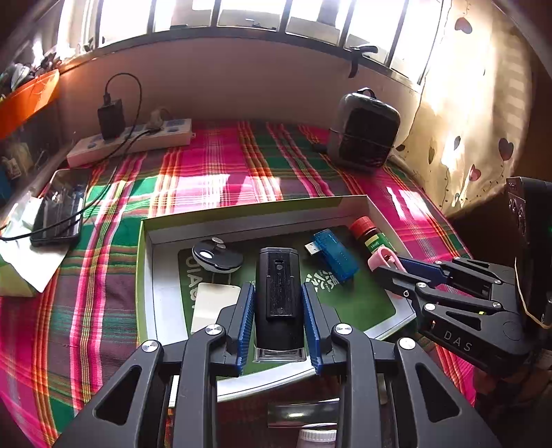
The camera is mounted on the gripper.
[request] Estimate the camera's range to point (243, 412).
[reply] The depth is 10.9 cm.
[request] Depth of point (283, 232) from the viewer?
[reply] It's roughly 22.1 cm from the lens.
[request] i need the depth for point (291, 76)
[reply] Around 37.0 cm.
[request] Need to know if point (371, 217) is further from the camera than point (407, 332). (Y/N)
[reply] Y
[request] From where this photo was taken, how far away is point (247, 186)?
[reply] 26.5 cm, roughly.
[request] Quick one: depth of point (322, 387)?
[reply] 12.9 cm, roughly.
